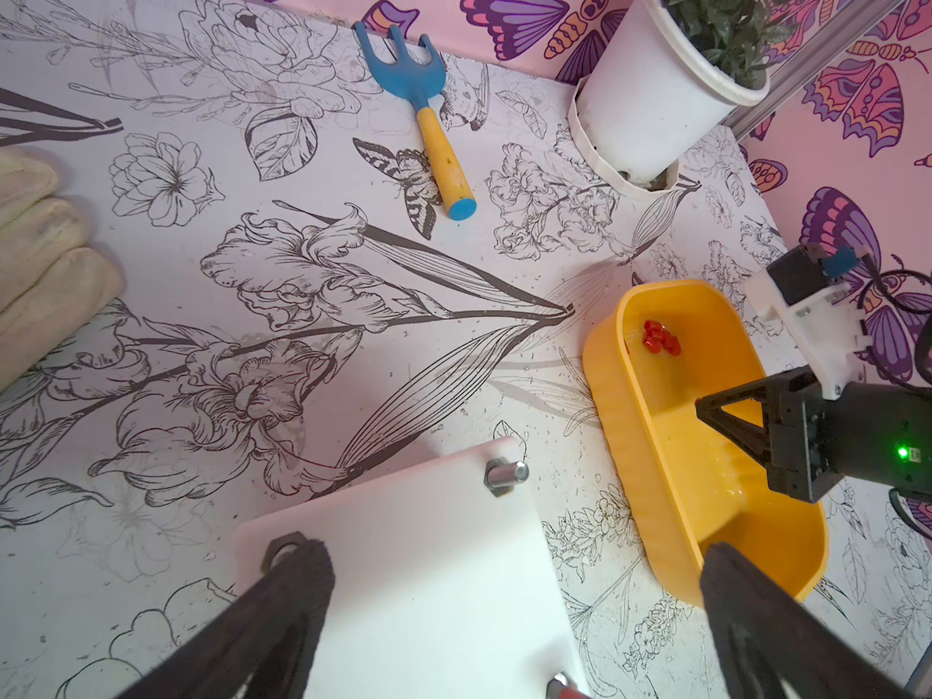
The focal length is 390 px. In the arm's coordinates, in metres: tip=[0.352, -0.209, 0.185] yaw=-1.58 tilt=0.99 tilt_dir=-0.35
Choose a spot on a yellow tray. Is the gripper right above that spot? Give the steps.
Yellow tray: pixel (695, 486)
Going straight down, the gripper lands at: (441, 557)
Gap right in the picture: about 0.274 m
Gap up in the picture: about 0.048 m
Picture right, in the arm's axes = (cos(yaw), sin(yaw)) = (cos(-1.58), sin(-1.58)) = (-0.009, -1.000)
Picture up, in the arm's axes = (-sin(yaw), cos(yaw)) = (1.000, -0.009)
Move = gap right * picture right + gap up * picture up = 0.274 * (-0.009, -1.000) + 0.048 * (1.000, -0.009) = (0.046, -0.274) m
New position = tip + move = (0.352, -0.209) + (0.046, -0.274) = (0.398, -0.483) m
Length of the move = sqrt(0.046^2 + (-0.274)^2) = 0.278 m
Lined up (within 0.02 m)? 0.278 >= 0.02, so no
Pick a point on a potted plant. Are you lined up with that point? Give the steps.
Potted plant: pixel (680, 69)
Going straight down, the gripper lands at: (441, 557)
Gap right in the picture: about 0.180 m
Gap up in the picture: about 0.363 m
Picture right, in the arm's axes = (cos(yaw), sin(yaw)) = (cos(-1.58), sin(-1.58)) = (-0.009, -1.000)
Picture up, in the arm's axes = (-sin(yaw), cos(yaw)) = (1.000, -0.009)
Move = gap right * picture right + gap up * picture up = 0.180 * (-0.009, -1.000) + 0.363 * (1.000, -0.009) = (0.361, -0.183) m
New position = tip + move = (0.352, -0.209) + (0.361, -0.183) = (0.713, -0.392) m
Length of the move = sqrt(0.361^2 + (-0.183)^2) = 0.405 m
Lined up (within 0.02 m)? 0.405 >= 0.02, so no
